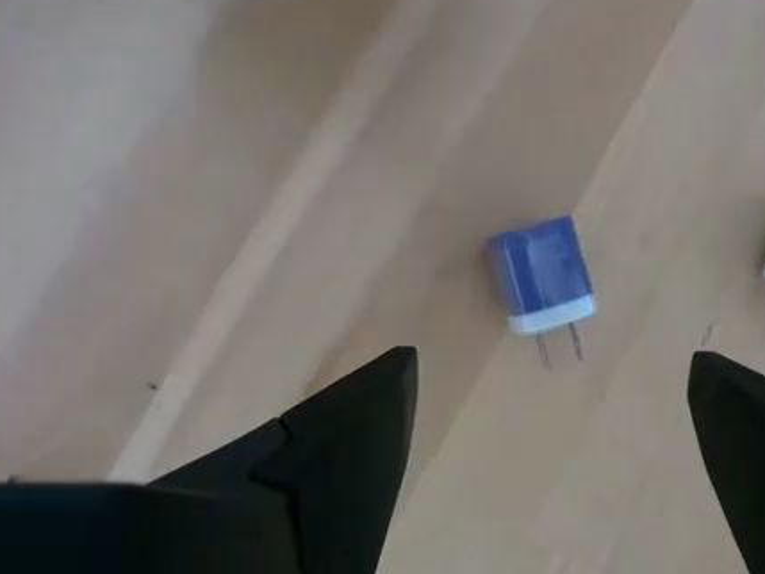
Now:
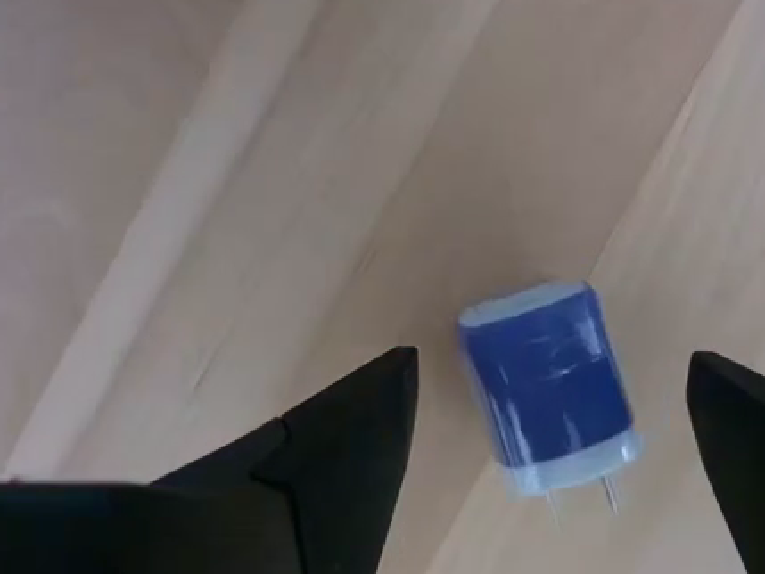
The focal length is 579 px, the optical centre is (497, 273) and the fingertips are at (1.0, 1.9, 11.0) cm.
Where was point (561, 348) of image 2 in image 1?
[549, 247]
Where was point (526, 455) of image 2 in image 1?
[523, 308]
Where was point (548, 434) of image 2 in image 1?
[537, 296]
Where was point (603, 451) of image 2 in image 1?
[573, 307]
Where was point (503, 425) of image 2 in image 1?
[512, 292]
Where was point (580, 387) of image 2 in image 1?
[560, 270]
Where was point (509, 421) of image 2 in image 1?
[516, 289]
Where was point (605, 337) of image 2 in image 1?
[574, 244]
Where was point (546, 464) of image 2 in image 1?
[537, 313]
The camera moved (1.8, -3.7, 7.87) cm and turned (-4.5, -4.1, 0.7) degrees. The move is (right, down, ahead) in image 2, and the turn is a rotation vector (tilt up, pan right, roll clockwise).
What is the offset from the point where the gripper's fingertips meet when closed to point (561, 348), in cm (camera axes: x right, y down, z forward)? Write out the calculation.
Same point in image 1: (549, 247)
Lens distortion: small
With the camera's turn undone = (549, 247) rotated by (4.5, 4.1, -0.7) degrees = (591, 200)
Parallax in y = 200 - 348 = -148 px
Pixels from centre = 200 - 273 = -73 px
Depth = (focal length * move down - pixels from centre * move ahead) / parallax = (579 * (-3.7) - (-73) * 7.87) / (-148) = (-2142.3 - (-574.51)) / (-148) = -1567.79 / (-148) = 10.6 cm
Right of the camera = (x - centre x) * depth / focal length = (561 - 497) * 10.6 / 579 = 1.2 cm
Down from the camera = (y - centre y) * depth / focal length = (348 - 273) * 10.6 / 579 = 1.4 cm
From the fingertips = (right, down, depth) - fingertips = (1.2, 1.4, 10.6) - (1.0, 1.9, 11.0) = (0.2, -0.5, -0.4) cm
Between the fingers? yes
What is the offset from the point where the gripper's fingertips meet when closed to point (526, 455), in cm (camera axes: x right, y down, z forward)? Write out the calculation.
Same point in image 1: (523, 308)
Lens distortion: small
With the camera's turn undone = (523, 308) rotated by (4.5, 4.1, -0.7) degrees = (565, 262)
Parallax in y = 262 - 455 = -193 px
Pixels from centre = 262 - 273 = -11 px
Depth = (focal length * move down - pixels from centre * move ahead) / parallax = (579 * (-3.7) - (-11) * 7.87) / (-193) = (-2142.3 - (-86.57)) / (-193) = -2055.73 / (-193) = 10.7 cm
Right of the camera = (x - centre x) * depth / focal length = (526 - 497) * 10.7 / 579 = 0.5 cm
Down from the camera = (y - centre y) * depth / focal length = (455 - 273) * 10.7 / 579 = 3.4 cm
From the fingertips = (right, down, depth) - fingertips = (0.5, 3.4, 10.7) - (1.0, 1.9, 11.0) = (-0.5, 1.5, -0.3) cm
Between the fingers? maybe
